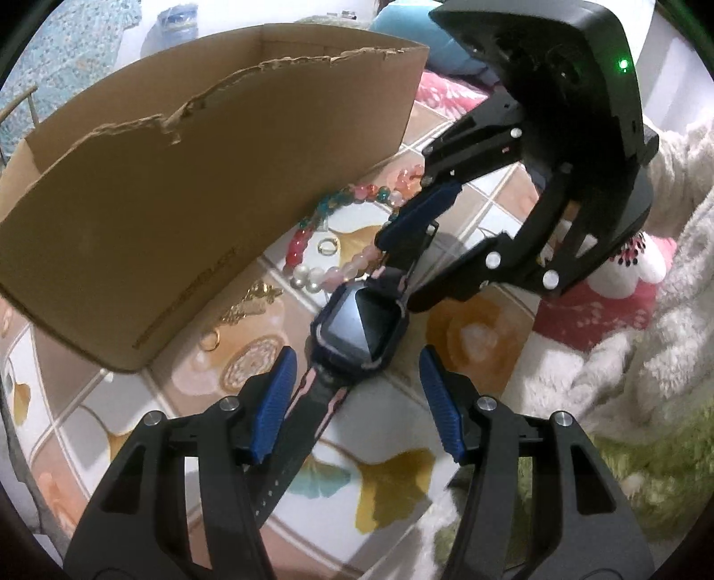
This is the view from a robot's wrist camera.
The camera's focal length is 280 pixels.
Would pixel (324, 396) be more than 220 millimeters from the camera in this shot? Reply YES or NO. NO
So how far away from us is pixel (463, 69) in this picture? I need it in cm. 36.8 centimeters
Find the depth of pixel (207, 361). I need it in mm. 118 millimeters
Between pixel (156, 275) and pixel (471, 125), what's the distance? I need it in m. 0.188 meters
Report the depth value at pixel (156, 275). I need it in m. 0.088 meters
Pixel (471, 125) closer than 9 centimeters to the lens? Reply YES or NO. NO
